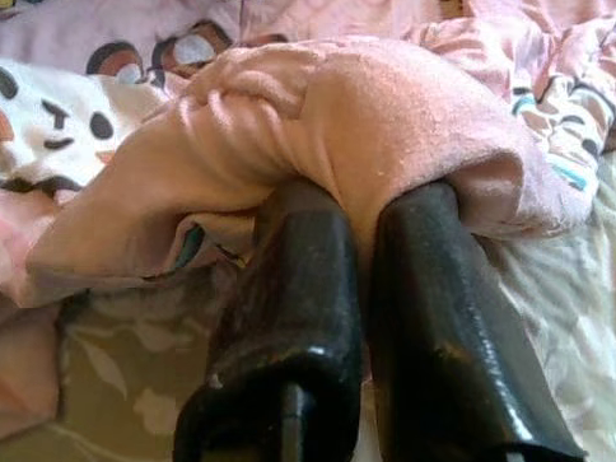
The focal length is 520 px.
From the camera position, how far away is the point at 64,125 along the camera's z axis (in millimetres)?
345

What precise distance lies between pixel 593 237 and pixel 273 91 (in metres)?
0.402

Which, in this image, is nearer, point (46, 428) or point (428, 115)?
point (428, 115)

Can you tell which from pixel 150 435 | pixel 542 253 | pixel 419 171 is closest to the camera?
pixel 419 171

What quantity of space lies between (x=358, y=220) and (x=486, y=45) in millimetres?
418

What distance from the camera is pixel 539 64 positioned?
45.0cm

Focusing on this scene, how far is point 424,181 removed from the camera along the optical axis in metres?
0.073

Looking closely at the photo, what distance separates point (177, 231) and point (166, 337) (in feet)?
0.863

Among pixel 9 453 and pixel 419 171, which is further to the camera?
pixel 9 453

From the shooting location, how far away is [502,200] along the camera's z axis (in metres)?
0.085

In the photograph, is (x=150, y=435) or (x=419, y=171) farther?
(x=150, y=435)

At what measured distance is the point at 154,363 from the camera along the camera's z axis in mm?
346

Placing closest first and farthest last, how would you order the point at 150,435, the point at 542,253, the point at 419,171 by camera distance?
the point at 419,171 < the point at 150,435 < the point at 542,253

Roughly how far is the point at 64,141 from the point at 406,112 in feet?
1.036

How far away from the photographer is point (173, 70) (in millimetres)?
477

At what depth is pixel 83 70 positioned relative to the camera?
0.430 meters

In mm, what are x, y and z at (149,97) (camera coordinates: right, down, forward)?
(-125, -105, 408)

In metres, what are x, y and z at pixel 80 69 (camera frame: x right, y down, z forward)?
(-0.187, -0.133, 0.429)

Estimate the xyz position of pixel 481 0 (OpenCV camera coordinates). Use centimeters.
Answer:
(18.2, -24.2, 52.3)

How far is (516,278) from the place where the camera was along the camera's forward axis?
0.374 meters

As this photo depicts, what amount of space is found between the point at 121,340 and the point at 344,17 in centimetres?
37.7

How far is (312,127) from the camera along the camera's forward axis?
0.288ft

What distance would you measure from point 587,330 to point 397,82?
1.169 feet
